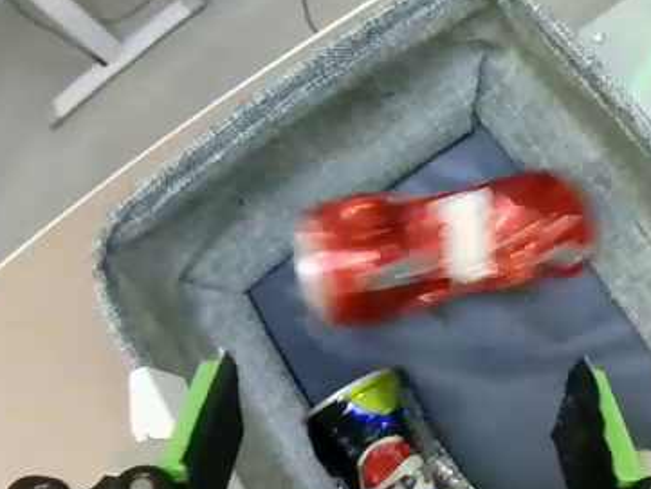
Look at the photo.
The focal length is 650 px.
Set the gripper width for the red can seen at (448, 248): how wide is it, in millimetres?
46
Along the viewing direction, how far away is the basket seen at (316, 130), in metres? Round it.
0.31
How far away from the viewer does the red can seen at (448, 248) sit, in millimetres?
274
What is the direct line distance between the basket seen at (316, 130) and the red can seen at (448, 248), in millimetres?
86
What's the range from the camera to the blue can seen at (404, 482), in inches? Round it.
10
